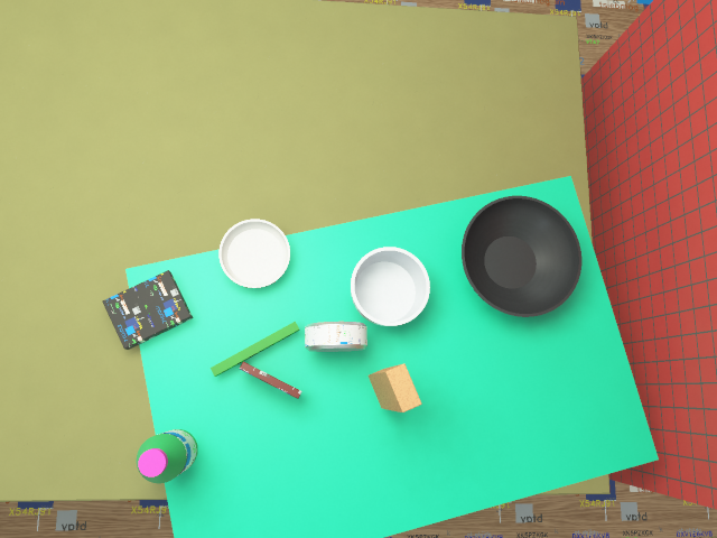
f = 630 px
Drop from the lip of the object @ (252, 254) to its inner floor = 1.8 cm
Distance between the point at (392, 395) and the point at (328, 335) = 13.0 cm
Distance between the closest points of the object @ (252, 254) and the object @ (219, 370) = 6.2 cm
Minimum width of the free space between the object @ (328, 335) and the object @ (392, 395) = 3.5 cm
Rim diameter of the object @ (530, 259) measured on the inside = 16.9 cm
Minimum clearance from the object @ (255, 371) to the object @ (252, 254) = 10.4 cm
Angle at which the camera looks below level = 78 deg
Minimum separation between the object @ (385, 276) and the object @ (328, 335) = 0.8 cm
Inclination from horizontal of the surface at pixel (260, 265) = 0 deg
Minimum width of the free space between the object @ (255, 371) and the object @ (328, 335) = 5.2 cm
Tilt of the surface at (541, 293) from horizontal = 43 deg
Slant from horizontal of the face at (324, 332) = 25 deg
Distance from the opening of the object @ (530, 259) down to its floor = 5.0 cm
